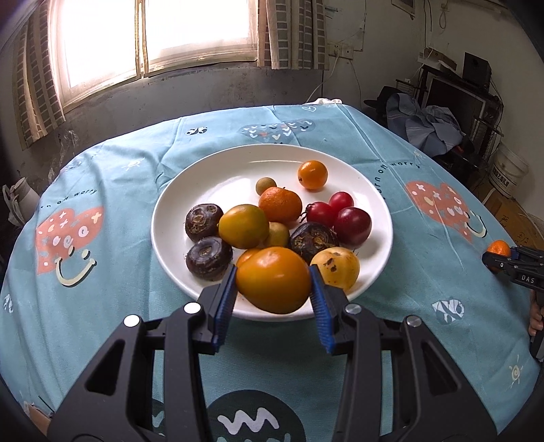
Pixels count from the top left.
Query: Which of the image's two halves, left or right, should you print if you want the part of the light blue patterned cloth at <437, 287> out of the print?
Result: left
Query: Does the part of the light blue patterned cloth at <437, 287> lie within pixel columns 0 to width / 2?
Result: no
